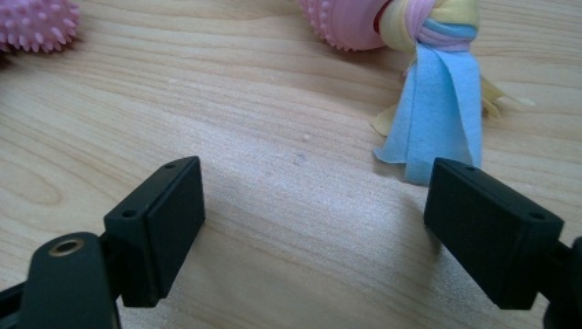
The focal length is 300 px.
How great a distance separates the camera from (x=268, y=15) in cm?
15.0

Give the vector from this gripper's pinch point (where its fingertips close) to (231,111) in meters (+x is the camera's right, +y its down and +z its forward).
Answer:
(-0.033, -0.028, 0.010)

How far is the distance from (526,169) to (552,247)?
0.064m

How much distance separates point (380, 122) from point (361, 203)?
0.114ft

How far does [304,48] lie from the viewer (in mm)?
140

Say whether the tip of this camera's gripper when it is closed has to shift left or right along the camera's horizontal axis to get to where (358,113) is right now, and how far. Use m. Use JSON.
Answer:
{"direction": "right", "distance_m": 0.019}

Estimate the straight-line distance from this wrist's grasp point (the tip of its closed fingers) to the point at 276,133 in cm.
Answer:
2.4

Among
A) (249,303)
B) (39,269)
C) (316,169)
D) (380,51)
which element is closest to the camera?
(39,269)

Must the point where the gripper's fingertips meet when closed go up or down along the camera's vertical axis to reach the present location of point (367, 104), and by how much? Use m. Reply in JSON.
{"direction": "up", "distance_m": 0.031}

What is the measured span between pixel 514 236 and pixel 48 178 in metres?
0.143

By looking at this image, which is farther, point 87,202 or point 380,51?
point 380,51

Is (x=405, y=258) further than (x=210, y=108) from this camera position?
No

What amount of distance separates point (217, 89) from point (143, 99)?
0.103 feet

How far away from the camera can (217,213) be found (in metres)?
0.103

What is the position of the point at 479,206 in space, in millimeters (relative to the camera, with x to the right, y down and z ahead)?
(45, 10, 70)

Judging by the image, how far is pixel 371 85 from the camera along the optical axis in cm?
12.9

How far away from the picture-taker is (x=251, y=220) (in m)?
0.101

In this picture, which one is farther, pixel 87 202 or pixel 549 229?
pixel 87 202

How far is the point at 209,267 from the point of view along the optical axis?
94 millimetres

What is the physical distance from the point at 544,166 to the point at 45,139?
19.2cm

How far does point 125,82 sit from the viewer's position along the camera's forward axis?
5.13 inches

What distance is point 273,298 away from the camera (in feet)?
0.295

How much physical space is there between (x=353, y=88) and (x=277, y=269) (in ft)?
0.264

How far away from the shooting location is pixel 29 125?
120 millimetres

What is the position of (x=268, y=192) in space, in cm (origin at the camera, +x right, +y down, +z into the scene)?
(-0.8, 1.0, 10.6)

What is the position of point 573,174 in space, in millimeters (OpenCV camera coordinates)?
(104, 4, 110)

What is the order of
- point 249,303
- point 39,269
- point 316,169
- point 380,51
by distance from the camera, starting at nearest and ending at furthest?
point 39,269 → point 249,303 → point 316,169 → point 380,51
